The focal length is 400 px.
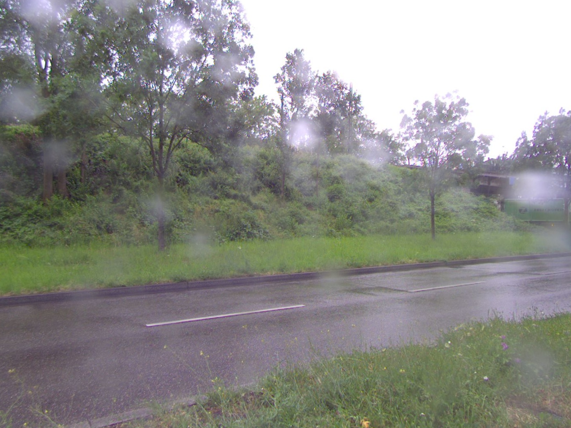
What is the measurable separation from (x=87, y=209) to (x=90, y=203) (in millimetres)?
1252

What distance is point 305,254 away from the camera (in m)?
13.2

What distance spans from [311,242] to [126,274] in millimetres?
8618

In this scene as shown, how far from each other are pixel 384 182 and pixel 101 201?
22.2 meters

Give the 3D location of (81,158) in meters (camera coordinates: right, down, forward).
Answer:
(-9.50, -2.47, 18.03)

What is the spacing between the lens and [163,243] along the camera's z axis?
13582 millimetres

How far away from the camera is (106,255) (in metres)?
11.6

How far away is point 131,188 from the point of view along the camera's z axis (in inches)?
742

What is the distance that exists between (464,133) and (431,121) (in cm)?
256

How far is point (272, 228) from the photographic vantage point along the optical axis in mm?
19061

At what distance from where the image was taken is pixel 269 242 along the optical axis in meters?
15.5

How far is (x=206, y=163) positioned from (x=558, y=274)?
1753cm

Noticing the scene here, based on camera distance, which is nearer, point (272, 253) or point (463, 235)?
point (272, 253)

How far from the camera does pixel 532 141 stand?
3092cm

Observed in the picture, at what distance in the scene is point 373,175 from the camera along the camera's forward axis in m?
33.5

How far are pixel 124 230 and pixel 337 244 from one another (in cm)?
842

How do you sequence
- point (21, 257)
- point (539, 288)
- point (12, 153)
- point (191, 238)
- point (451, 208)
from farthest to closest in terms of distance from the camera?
point (451, 208)
point (12, 153)
point (191, 238)
point (21, 257)
point (539, 288)

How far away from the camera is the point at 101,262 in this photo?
10925 mm

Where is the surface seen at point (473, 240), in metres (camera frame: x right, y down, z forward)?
(9.62, 1.28, 21.87)

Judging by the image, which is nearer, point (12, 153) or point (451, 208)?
point (12, 153)

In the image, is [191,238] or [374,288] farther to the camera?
[191,238]

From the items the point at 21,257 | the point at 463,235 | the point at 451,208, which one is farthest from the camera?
the point at 451,208

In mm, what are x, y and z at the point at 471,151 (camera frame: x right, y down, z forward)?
(8472, -2789, 19388)
